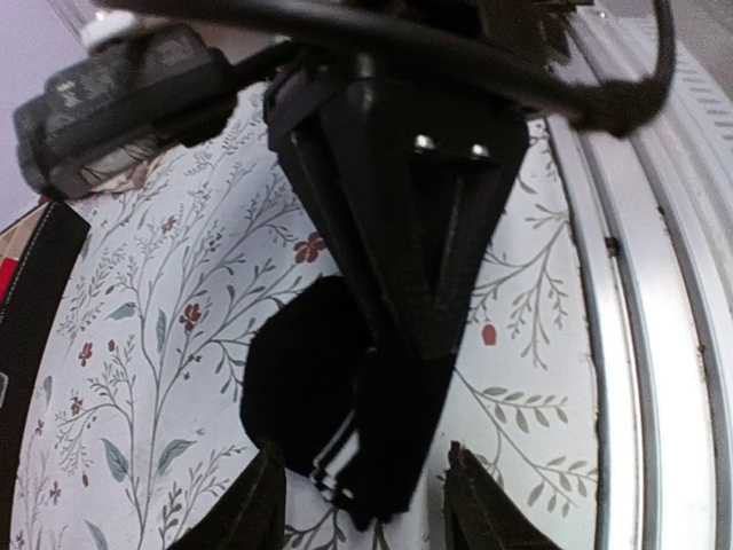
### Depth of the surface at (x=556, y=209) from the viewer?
15.5 cm

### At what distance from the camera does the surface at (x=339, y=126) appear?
9.3 cm

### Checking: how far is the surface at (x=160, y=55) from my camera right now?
6.8 cm

